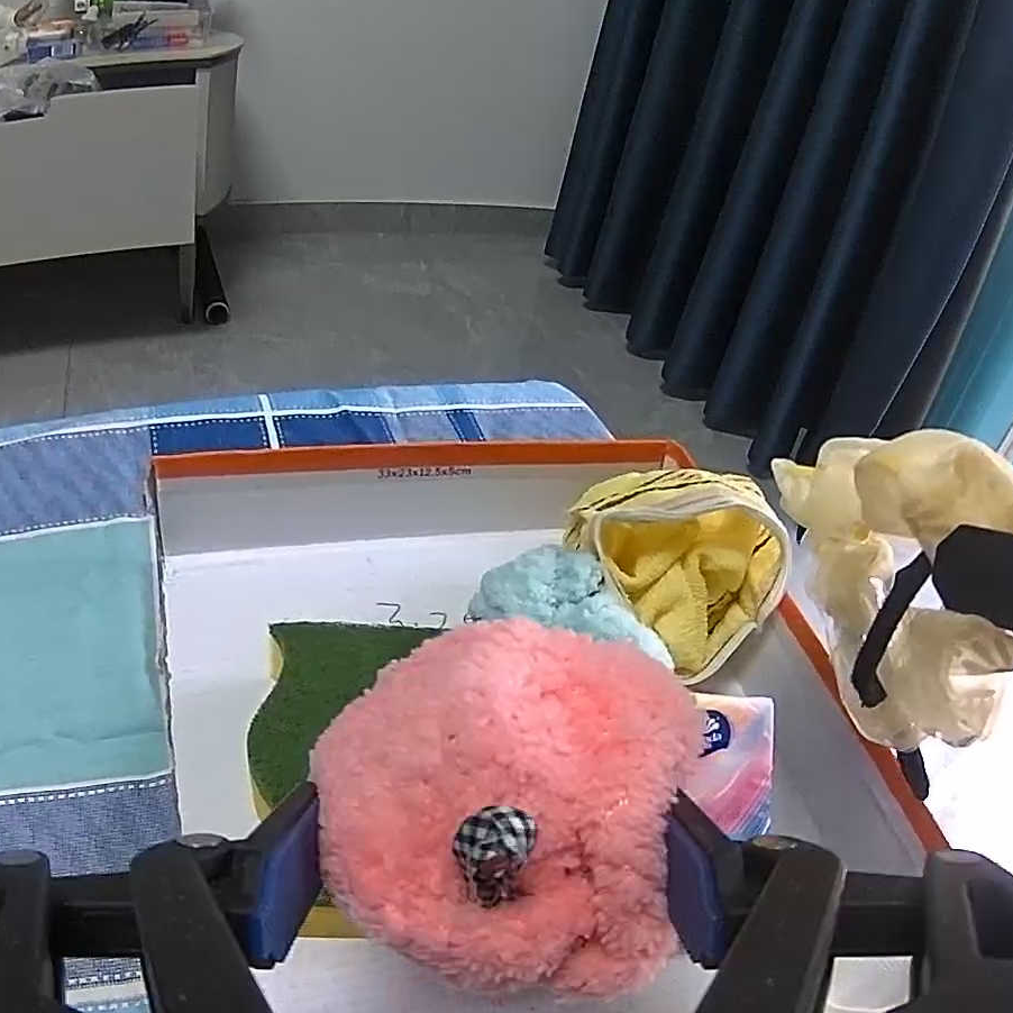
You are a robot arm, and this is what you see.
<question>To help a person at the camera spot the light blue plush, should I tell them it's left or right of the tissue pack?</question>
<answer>left</answer>
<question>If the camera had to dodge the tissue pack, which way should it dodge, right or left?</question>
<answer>left</answer>
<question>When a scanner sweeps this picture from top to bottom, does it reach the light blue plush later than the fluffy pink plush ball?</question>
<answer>no</answer>
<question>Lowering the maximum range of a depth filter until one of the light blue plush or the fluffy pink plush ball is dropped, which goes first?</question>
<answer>the light blue plush</answer>
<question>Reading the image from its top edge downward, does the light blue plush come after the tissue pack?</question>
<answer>no</answer>
